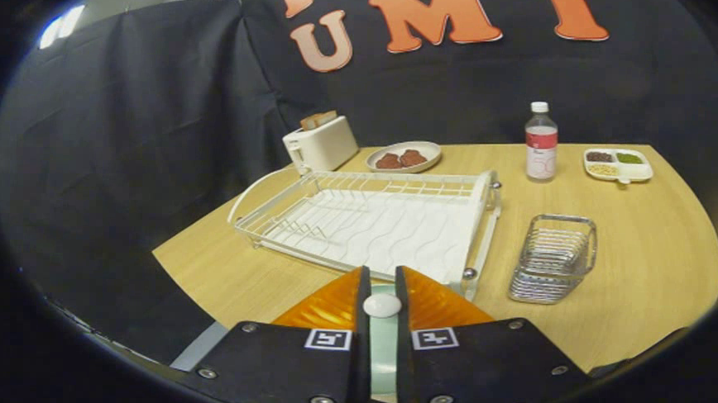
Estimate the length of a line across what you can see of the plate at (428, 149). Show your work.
Physical size ≈ 19.7 cm
Opposite edges: (368, 157), (440, 157)
Size in pixels = 440 - 368 = 72 px
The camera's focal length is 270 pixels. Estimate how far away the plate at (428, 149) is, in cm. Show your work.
Distance = focal length · physical size / size in pixels = 270 · 19.7 / 72 = 73.9 cm
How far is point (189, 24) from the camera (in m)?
0.76
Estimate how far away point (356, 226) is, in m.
0.48
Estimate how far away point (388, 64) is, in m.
0.75
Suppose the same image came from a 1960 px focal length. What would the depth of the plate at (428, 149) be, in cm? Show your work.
Distance = focal length · physical size / size in pixels = 1960 · 19.7 / 72 = 536.3 cm
